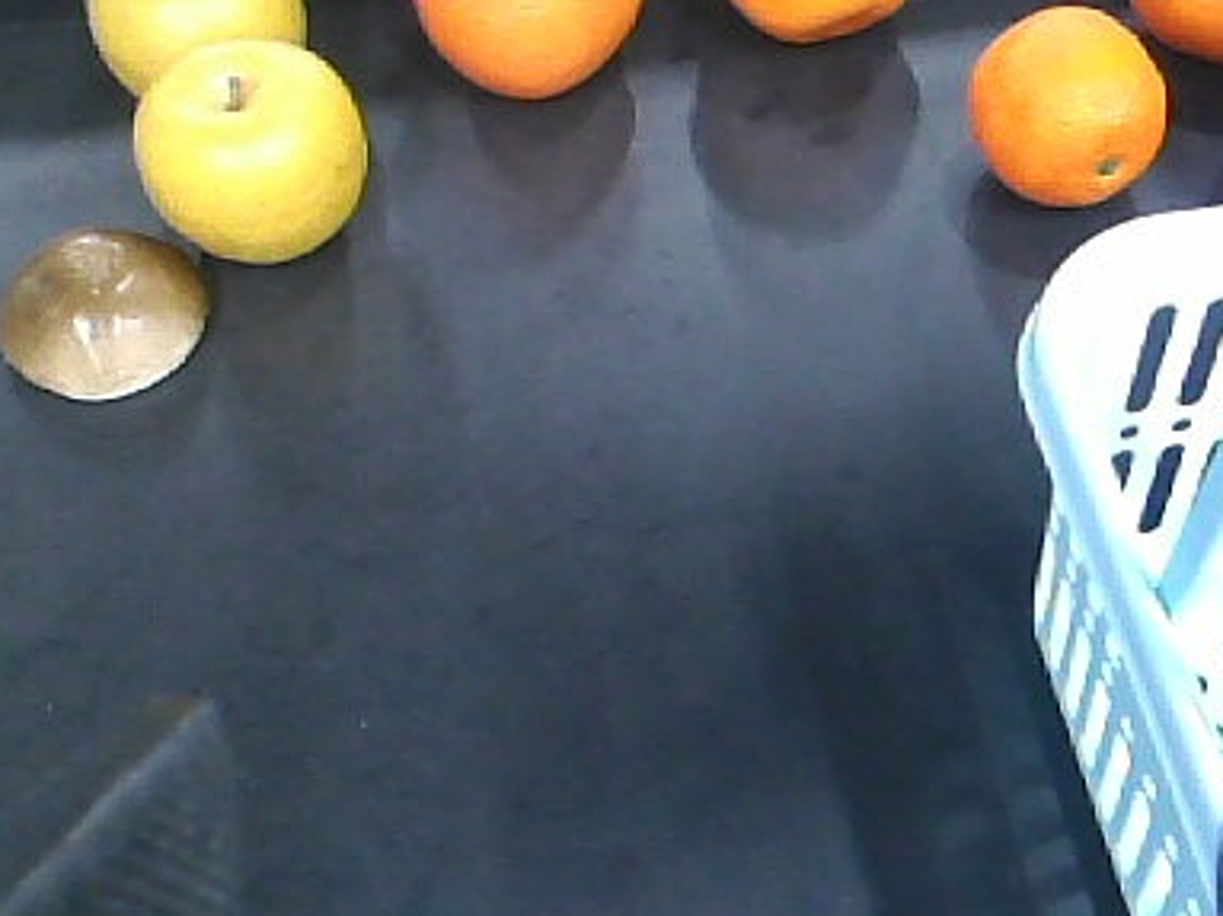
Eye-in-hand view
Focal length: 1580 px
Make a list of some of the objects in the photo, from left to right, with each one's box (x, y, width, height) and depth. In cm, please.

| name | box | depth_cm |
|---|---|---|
| yellow apple | [134, 41, 233, 224] | 56.3 |
| orange fruit | [968, 6, 201, 201] | 59.0 |

